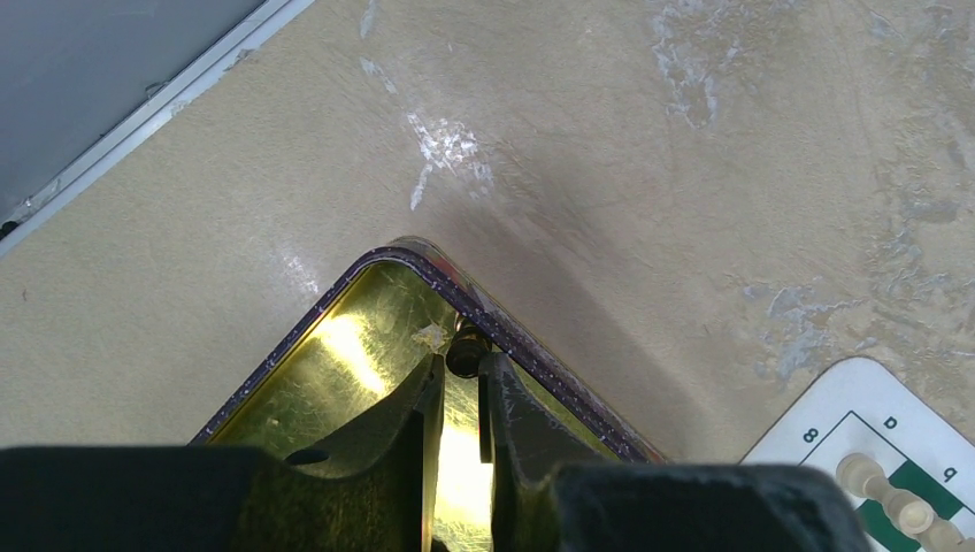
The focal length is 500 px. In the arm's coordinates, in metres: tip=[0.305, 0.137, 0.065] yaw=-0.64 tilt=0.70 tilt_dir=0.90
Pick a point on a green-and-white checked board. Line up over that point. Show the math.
Green-and-white checked board: pixel (858, 413)
Going straight down, the gripper lands at: (469, 364)
Error right in the picture ≈ 0.164 m
Error up in the picture ≈ -0.040 m
Picture right, in the arm's axes = (cos(yaw), sin(yaw)) = (cos(-0.64), sin(-0.64)) = (0.802, -0.597)
Picture up, in the arm's axes = (-sin(yaw), cos(yaw)) = (0.597, 0.802)
Move = error right × picture right + error up × picture up = 0.164 × (0.802, -0.597) + (-0.040) × (0.597, 0.802) = (0.108, -0.130) m
New position = tip + move = (0.305, 0.137) + (0.108, -0.130) = (0.413, 0.007) m
Distance to move = √(0.108² + (-0.130)²) = 0.169 m
Already lined up (within 0.02 m)? 0.169 ≥ 0.02, so no
